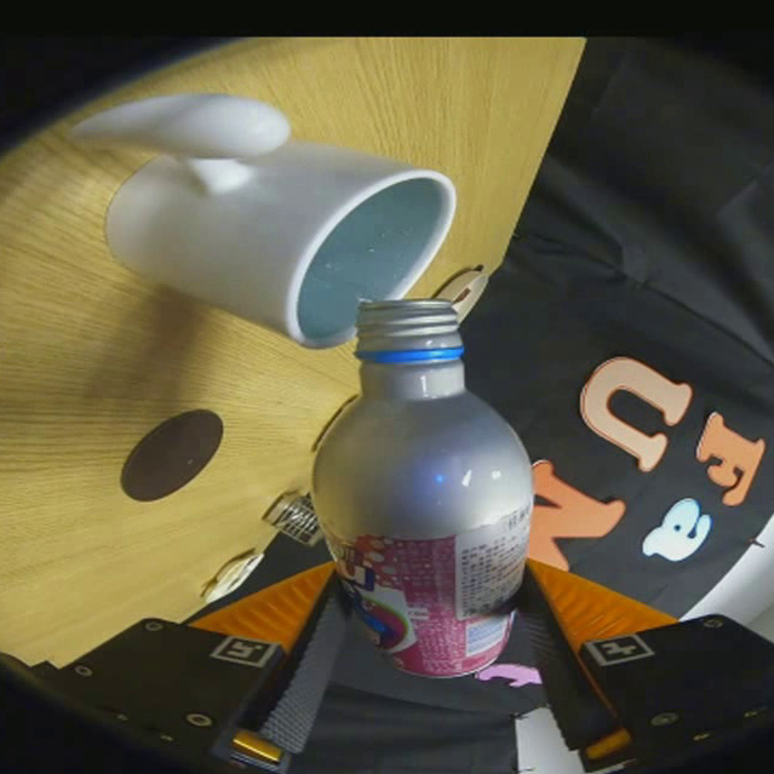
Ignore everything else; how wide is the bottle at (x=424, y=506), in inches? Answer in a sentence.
The real width of the bottle at (x=424, y=506) is roughly 2.5 inches.
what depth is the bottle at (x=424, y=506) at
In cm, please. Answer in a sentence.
The camera is separated from the bottle at (x=424, y=506) by 9.5 centimeters.
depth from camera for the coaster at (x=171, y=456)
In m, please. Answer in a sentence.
The camera is separated from the coaster at (x=171, y=456) by 0.273 meters.
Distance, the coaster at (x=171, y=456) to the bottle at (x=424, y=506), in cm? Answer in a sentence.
In the real scene, the coaster at (x=171, y=456) and the bottle at (x=424, y=506) are separated by 27.6 centimeters, point to point.
